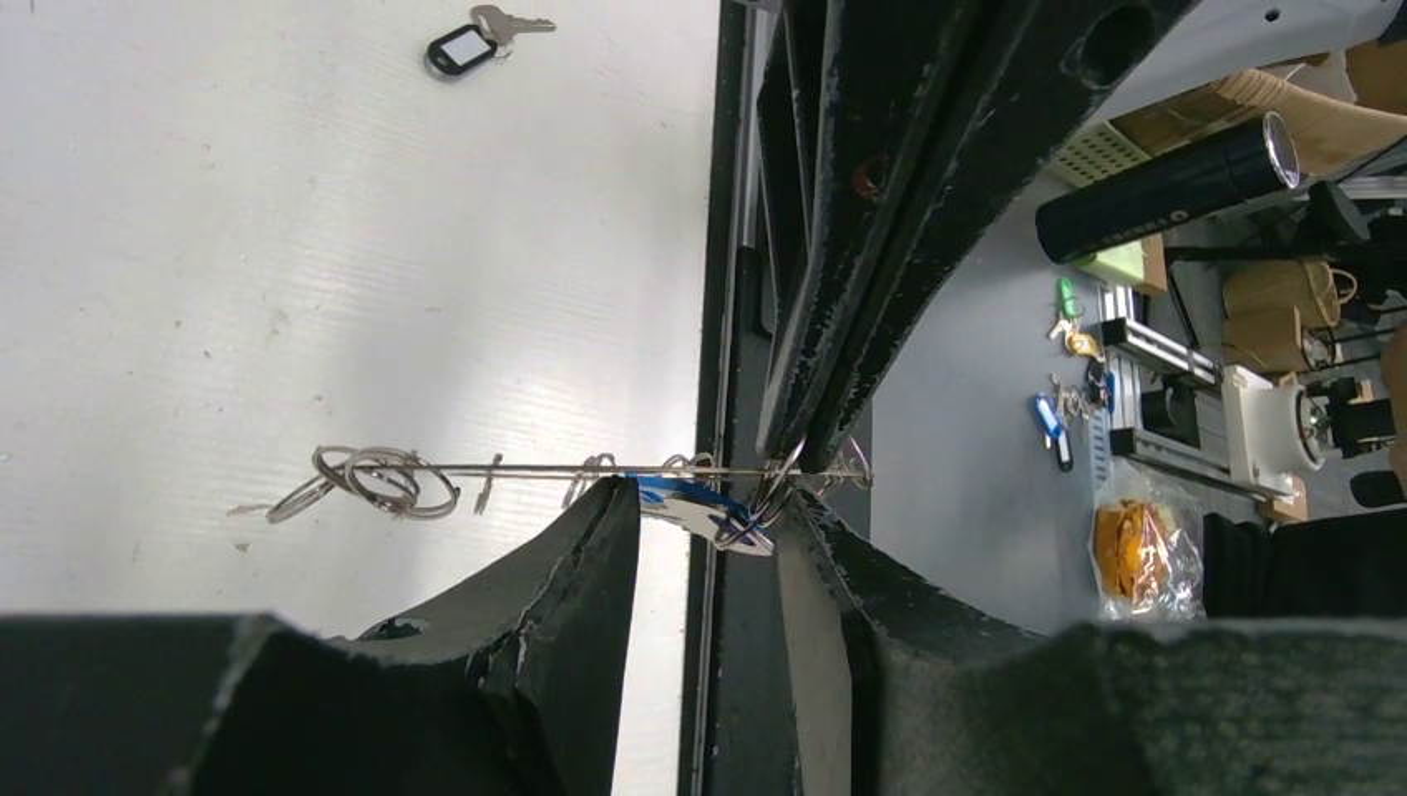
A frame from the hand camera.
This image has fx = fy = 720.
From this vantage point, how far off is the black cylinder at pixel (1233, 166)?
62.0cm
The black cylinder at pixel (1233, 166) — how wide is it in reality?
6.5cm
